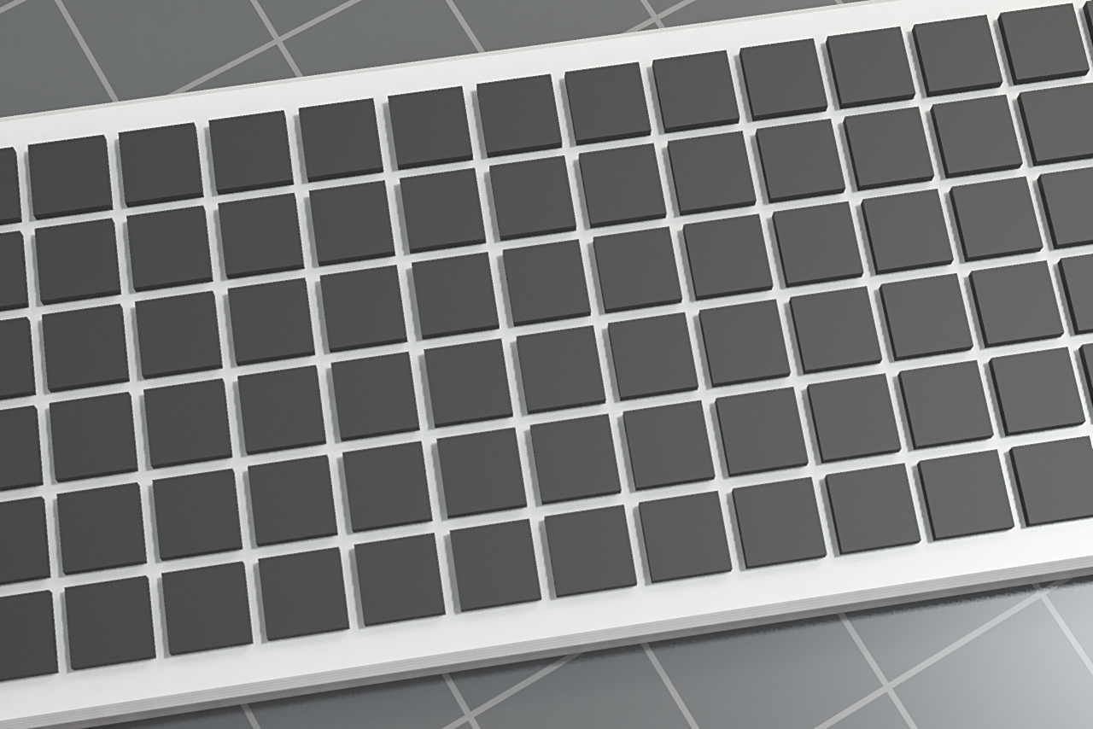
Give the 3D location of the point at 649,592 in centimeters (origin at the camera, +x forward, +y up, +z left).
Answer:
(39.1, -4.5, -2.0)

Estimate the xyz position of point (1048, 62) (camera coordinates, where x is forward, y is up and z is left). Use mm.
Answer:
(423, 64, -107)

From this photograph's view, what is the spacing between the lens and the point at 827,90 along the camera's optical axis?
424 millimetres

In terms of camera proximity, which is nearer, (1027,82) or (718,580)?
(718,580)

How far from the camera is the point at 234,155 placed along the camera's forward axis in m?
0.415

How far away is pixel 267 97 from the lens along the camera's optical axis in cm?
42.2

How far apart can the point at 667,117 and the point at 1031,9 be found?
0.083 m

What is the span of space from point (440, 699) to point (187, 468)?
69 mm

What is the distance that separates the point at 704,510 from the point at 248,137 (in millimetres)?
124

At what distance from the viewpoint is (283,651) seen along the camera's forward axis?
387 mm

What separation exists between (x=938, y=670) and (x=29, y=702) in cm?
18.0

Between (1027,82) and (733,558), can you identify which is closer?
(733,558)

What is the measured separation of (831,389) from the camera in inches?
15.79

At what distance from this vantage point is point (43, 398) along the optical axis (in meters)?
0.402

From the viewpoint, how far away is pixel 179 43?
0.441 metres

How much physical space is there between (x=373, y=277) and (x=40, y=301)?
0.226ft

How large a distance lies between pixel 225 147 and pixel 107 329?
46 mm

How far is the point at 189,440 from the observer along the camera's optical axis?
39.6cm

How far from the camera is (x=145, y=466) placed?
0.398 metres

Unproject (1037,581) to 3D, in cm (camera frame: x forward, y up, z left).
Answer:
(40.3, -4.4, -10.0)
